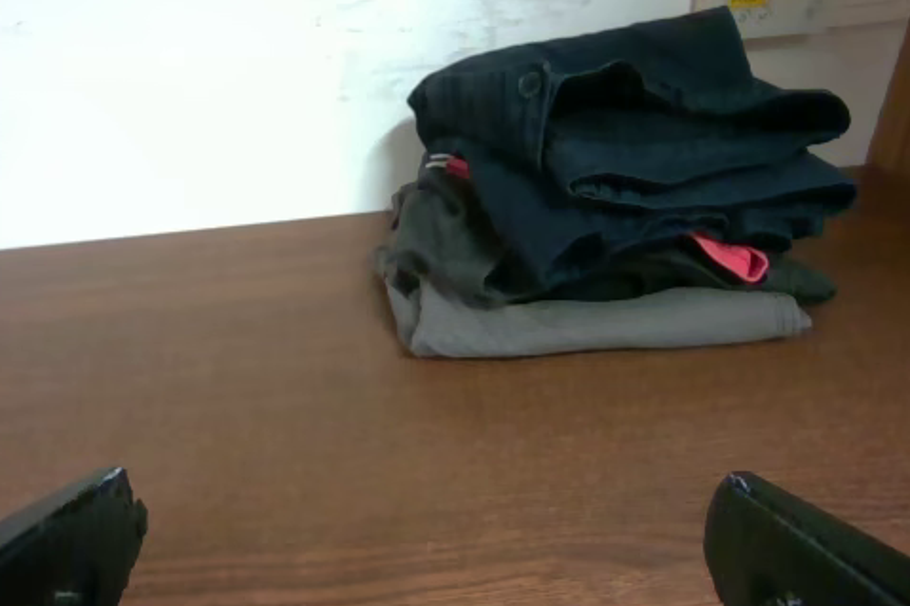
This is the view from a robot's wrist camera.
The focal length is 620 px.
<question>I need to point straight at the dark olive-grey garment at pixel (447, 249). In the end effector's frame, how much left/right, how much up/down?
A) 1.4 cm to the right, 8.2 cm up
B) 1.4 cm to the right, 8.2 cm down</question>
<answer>B</answer>
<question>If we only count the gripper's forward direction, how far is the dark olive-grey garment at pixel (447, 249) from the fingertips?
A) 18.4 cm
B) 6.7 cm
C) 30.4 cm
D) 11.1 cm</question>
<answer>C</answer>
